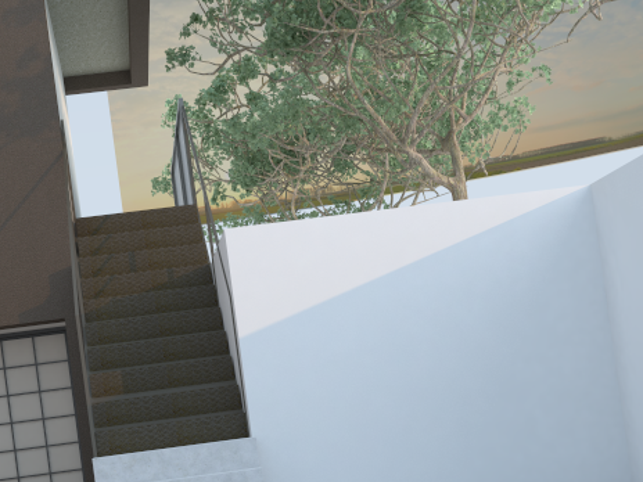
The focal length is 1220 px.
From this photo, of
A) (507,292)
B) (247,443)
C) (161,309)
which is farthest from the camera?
(161,309)

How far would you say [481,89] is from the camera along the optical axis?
17.6 m

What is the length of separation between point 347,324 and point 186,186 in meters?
4.23

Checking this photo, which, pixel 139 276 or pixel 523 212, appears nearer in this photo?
pixel 523 212

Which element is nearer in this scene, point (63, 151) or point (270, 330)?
point (270, 330)

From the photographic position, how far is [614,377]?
9.11 meters

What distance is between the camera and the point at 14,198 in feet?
35.4

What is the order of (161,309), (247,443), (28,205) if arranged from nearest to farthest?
(247,443)
(161,309)
(28,205)

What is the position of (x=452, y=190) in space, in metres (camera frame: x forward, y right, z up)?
(11.36, 1.17, 0.44)

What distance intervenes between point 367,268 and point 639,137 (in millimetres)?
14204

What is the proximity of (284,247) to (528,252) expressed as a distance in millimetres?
1792

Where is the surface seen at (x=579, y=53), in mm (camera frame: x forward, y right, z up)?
(22565, 4497, 3231)

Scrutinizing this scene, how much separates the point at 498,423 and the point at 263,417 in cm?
171

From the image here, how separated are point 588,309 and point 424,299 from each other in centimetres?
121

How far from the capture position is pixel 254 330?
8.78 m

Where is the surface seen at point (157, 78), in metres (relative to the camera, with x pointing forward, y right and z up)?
(23.71, -3.14, 3.07)

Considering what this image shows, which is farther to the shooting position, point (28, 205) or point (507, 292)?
point (28, 205)

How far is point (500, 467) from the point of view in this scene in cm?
888

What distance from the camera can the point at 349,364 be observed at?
29.0ft

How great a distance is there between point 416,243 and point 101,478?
2.84m

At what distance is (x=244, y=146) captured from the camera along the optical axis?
16842mm

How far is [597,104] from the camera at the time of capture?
2237 cm

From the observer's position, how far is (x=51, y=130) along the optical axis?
10.9m
